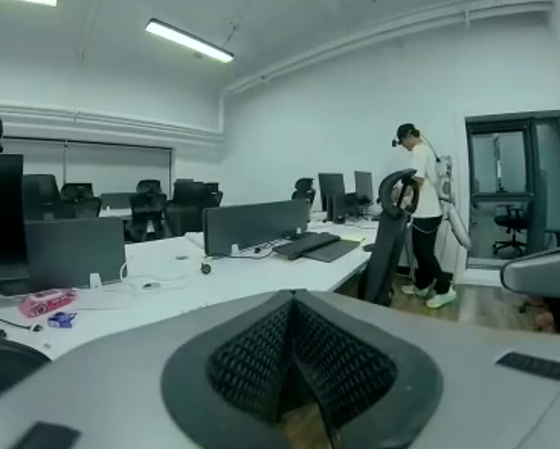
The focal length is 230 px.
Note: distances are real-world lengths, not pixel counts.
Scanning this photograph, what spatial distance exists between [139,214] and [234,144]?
2076 mm

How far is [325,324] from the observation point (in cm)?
8.6

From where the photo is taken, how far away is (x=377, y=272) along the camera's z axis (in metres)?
0.722

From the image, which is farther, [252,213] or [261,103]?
[261,103]

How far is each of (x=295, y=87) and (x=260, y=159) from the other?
1286 mm

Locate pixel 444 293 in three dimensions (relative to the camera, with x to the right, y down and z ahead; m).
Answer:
(1.519, 0.709, 1.892)

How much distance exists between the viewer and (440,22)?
4.879 ft

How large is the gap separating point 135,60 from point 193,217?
280.6 cm

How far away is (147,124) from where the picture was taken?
2.896 meters

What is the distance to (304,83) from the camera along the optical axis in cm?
296.1

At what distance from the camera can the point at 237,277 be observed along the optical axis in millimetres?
927

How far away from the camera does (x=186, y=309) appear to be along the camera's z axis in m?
0.669

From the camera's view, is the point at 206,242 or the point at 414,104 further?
the point at 414,104

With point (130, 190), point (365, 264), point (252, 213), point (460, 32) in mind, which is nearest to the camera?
point (365, 264)

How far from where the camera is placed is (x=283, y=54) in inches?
116.70

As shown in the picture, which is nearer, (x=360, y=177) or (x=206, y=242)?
(x=206, y=242)

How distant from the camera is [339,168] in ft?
9.277

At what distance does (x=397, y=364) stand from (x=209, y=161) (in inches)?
182.15

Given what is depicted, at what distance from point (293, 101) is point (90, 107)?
292.3 centimetres

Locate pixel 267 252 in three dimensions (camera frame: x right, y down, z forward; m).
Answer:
(-0.065, 0.152, 1.242)

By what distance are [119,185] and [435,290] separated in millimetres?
4500

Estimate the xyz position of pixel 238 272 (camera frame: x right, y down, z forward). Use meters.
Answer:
(-0.171, 0.203, 0.971)

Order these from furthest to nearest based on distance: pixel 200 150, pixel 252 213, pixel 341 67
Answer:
pixel 200 150, pixel 341 67, pixel 252 213
